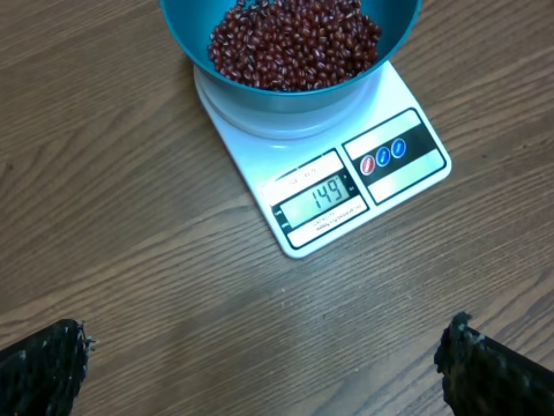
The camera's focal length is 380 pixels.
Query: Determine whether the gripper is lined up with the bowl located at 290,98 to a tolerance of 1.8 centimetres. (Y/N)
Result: N.
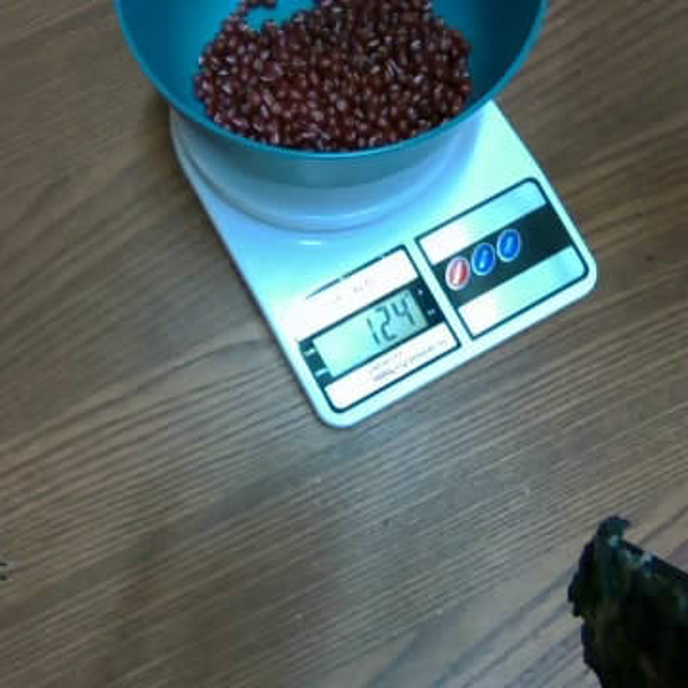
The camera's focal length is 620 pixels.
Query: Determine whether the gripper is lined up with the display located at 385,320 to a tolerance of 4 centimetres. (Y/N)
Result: N.
